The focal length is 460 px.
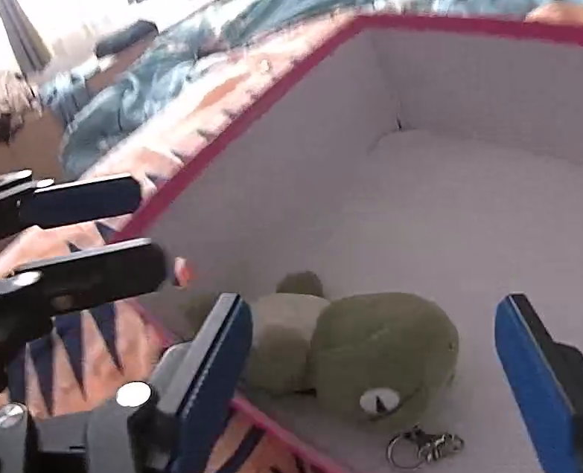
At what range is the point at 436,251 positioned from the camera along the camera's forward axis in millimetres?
261

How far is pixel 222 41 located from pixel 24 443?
1.11 metres

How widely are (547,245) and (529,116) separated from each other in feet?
0.28

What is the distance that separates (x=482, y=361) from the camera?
0.21 m

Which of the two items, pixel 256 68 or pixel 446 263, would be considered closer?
pixel 446 263

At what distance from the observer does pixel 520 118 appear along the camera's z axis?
10.24 inches

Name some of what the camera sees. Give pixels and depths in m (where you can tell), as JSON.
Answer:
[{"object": "metal keyring", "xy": [424, 446]}, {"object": "soft green plush frog", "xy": [360, 353], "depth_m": 0.175}]

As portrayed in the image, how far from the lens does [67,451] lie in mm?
61

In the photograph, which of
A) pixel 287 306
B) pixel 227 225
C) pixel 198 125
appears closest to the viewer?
pixel 287 306

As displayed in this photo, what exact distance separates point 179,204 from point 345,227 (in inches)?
4.50

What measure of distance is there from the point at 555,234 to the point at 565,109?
7.7cm

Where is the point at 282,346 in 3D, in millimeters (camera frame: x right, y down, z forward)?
(-5, 49, 199)

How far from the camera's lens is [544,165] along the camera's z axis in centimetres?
26.6

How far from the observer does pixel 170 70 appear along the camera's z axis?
3.226 feet

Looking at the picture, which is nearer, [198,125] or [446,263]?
[446,263]

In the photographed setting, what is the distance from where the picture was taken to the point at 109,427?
63mm

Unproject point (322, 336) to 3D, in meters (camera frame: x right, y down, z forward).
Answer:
(0.012, 0.042, 0.188)

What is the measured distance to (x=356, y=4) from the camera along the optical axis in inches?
39.46
